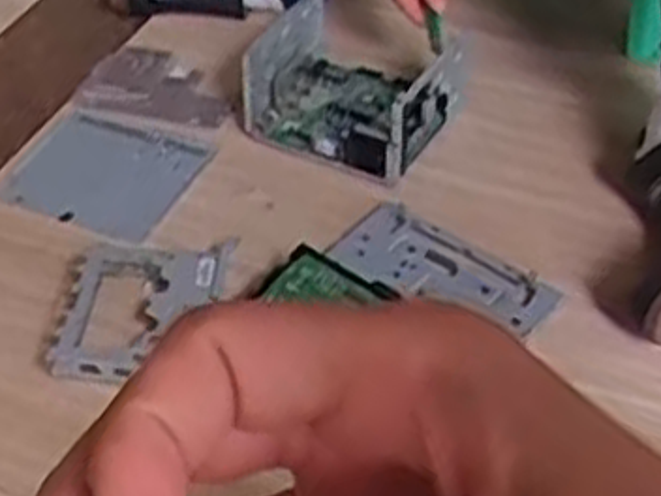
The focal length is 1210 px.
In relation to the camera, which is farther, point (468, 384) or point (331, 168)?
point (331, 168)

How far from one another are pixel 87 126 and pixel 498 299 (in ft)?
1.432

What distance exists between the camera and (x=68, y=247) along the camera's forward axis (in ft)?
3.458

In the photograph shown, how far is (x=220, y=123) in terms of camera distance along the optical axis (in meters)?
1.154

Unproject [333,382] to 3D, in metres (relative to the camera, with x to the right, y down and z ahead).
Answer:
(0.000, 0.024, 0.213)

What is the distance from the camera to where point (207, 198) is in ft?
3.692

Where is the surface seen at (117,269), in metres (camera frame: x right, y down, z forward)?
(-0.184, 0.019, 1.035)

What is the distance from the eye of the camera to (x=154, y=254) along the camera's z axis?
1025 mm

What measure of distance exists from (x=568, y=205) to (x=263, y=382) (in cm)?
90.4

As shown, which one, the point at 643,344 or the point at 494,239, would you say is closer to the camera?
the point at 643,344

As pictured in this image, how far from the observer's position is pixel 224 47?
120.5 cm

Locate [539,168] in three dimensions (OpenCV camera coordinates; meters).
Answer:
(0.190, -0.072, 1.106)

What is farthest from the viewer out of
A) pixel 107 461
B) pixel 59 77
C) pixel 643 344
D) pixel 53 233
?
pixel 59 77

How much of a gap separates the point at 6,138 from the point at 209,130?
0.209 m

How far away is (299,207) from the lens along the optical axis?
3.573 feet

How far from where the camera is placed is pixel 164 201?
1112 mm

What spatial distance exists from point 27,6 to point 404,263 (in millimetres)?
549

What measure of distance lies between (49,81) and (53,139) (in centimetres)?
10.6

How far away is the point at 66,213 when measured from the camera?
110.0 cm

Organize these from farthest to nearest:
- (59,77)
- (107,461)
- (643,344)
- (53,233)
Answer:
(59,77)
(53,233)
(643,344)
(107,461)

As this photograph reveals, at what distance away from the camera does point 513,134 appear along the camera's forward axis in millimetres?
1149

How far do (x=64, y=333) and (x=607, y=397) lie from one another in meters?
0.437

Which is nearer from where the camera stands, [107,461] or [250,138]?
[107,461]
